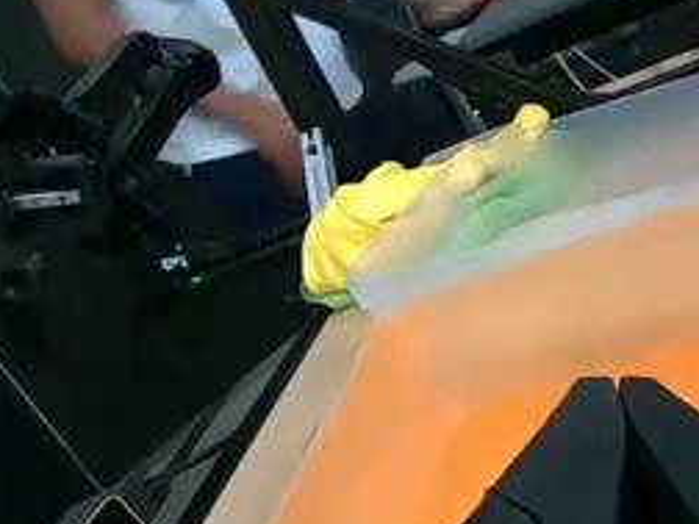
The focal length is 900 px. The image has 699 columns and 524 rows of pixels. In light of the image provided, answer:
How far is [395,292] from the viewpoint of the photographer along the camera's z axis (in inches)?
20.19

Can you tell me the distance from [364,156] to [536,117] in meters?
0.189

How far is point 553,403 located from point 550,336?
0.034 m

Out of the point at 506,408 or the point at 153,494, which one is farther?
the point at 153,494

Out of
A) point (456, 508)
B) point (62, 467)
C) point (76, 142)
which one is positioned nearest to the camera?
point (456, 508)

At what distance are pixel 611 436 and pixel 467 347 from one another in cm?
38.2

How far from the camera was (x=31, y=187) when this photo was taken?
779mm

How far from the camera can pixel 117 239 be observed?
0.931 metres

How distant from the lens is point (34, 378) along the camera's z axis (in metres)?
2.459

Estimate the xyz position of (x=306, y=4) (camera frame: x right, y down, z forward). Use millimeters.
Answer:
(-31, -214, 772)

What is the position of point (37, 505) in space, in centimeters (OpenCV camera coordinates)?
(-73.2, 59.1, 237.6)

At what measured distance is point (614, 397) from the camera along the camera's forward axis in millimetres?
95

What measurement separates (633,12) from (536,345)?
0.788 metres

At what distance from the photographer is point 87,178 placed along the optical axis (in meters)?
0.791

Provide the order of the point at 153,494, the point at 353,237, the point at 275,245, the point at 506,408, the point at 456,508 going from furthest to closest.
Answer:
the point at 275,245, the point at 353,237, the point at 153,494, the point at 506,408, the point at 456,508

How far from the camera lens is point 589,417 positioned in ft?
0.294

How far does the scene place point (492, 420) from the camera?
461mm

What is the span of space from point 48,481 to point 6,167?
5.926 ft

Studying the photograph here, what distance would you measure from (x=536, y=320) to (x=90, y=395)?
2.247 metres

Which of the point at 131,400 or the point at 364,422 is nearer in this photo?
the point at 364,422

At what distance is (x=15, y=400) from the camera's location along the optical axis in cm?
242.7

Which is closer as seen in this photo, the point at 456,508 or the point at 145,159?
the point at 456,508

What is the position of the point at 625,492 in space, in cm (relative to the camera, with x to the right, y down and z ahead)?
(2.5, 2.1, 7.9)
